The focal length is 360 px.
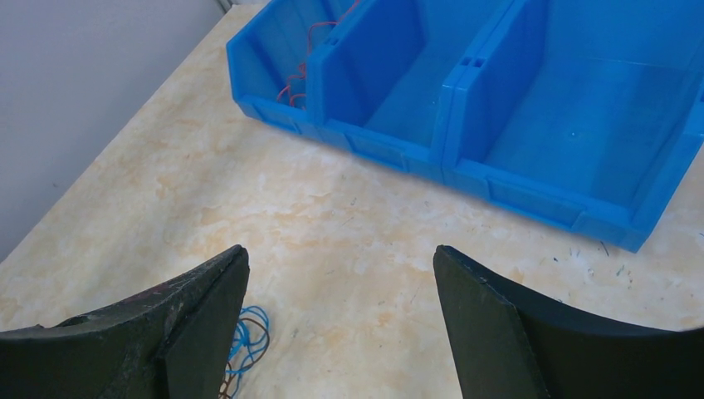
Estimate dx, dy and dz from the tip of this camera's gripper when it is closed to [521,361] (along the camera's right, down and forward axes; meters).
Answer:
(0.040, 0.014, -0.073)

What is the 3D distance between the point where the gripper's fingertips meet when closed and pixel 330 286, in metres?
0.205

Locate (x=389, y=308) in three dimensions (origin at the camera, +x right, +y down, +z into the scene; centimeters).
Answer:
(3.3, 9.4, 31.5)

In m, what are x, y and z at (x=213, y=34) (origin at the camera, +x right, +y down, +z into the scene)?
(-0.283, -0.342, 0.728)

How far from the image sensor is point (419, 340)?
0.962 ft

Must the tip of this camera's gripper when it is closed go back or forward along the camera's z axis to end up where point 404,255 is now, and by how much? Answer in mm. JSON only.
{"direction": "forward", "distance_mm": 189}

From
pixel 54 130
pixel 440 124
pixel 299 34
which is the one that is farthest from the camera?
pixel 54 130

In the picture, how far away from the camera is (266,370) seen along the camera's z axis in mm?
320

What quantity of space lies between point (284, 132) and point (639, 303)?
41.6 cm

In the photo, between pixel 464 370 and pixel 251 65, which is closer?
pixel 464 370

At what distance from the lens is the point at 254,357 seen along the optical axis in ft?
1.083

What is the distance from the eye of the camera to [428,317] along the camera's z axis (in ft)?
0.986

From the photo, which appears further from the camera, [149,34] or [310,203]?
[149,34]

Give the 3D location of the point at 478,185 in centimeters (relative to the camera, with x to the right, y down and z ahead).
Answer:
(10.7, -1.4, 30.3)

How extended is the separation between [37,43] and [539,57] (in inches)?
28.47

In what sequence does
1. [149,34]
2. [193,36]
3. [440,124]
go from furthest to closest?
1. [193,36]
2. [149,34]
3. [440,124]

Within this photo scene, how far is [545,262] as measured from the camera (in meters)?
0.294

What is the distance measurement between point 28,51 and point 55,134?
0.417ft

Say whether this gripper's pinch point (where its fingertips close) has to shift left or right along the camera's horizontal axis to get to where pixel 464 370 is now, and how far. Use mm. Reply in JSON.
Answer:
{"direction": "right", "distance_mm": 40}

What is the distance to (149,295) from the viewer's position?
0.091 metres

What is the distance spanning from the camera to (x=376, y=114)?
0.446m

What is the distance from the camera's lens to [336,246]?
36.7 cm

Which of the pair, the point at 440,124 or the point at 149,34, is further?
the point at 149,34

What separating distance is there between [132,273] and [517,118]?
481 millimetres

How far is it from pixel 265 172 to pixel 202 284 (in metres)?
0.370

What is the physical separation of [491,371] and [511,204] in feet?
0.762

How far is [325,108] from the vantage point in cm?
37.8
